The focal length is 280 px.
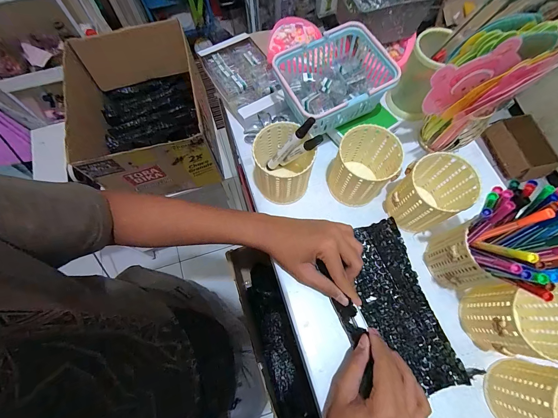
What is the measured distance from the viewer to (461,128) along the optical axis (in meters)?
0.412

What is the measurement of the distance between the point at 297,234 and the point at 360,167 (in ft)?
0.580

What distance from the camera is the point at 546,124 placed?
1646mm

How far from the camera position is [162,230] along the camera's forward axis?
1.323 feet

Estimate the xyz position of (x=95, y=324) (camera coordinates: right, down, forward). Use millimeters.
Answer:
(-199, 125, 306)

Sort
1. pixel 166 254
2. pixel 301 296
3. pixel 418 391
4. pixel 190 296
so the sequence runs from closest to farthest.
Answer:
pixel 418 391 < pixel 190 296 < pixel 301 296 < pixel 166 254

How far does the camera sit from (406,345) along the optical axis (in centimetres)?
37.9

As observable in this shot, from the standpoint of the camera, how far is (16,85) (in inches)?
35.31

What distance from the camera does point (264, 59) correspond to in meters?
0.523

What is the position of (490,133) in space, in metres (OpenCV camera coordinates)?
(1.223, -0.437, 1.628)

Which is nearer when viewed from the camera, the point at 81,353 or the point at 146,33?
the point at 81,353

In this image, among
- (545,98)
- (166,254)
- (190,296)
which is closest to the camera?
(190,296)

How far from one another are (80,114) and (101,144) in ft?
0.352

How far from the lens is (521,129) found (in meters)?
1.566

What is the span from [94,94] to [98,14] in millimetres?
433

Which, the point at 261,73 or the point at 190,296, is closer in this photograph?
the point at 261,73

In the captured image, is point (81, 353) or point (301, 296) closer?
point (81, 353)

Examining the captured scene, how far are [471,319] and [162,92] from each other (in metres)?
0.951

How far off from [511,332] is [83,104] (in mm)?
1124

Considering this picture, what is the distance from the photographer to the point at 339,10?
0.521 metres

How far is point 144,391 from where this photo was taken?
1.144 ft

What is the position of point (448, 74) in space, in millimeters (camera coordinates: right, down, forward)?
(199, -158, 331)

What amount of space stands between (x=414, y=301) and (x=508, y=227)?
153 millimetres
